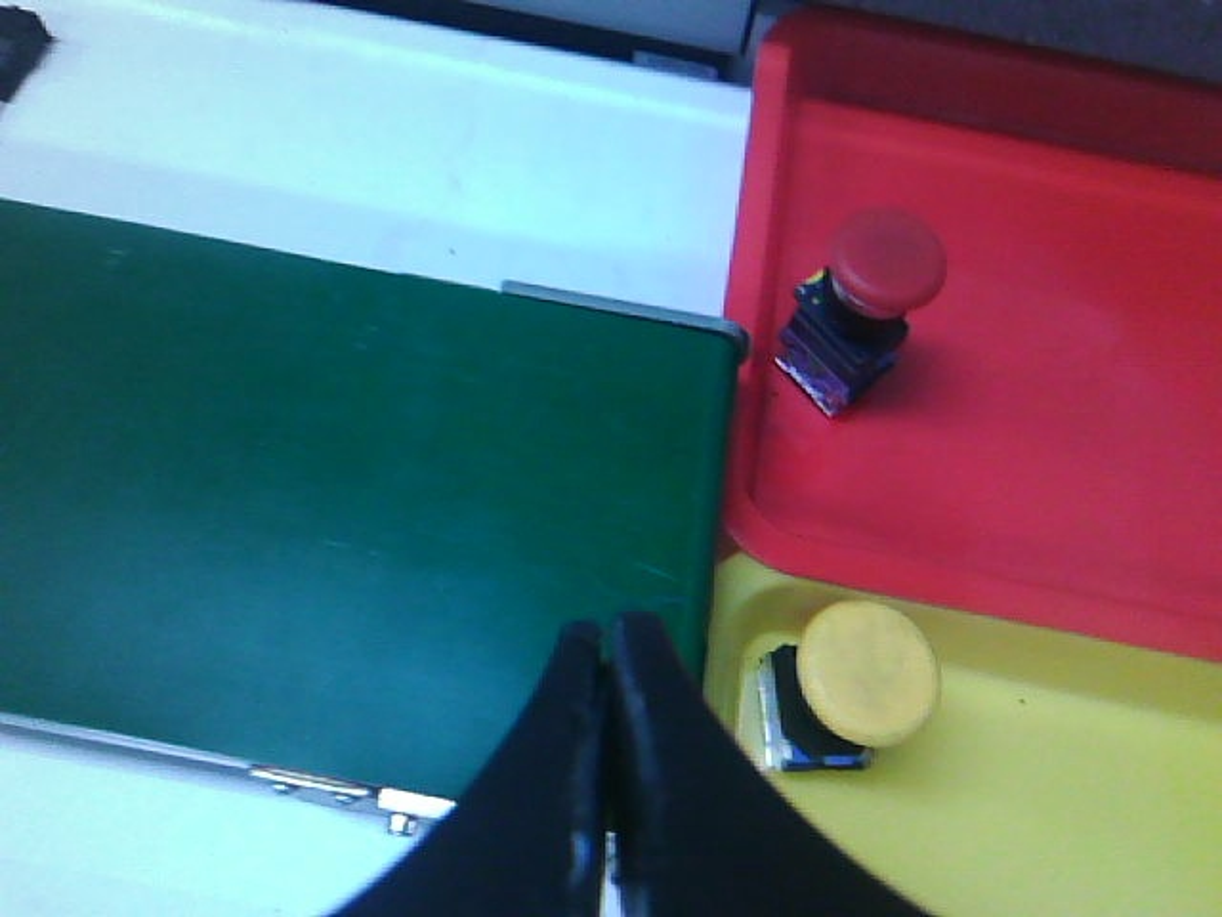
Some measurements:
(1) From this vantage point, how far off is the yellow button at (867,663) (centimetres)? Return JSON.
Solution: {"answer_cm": 24.8}
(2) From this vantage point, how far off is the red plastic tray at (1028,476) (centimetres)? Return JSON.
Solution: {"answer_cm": 35.5}
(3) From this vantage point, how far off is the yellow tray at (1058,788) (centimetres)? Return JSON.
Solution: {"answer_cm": 31.0}
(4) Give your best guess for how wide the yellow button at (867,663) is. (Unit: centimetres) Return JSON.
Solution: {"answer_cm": 3.5}
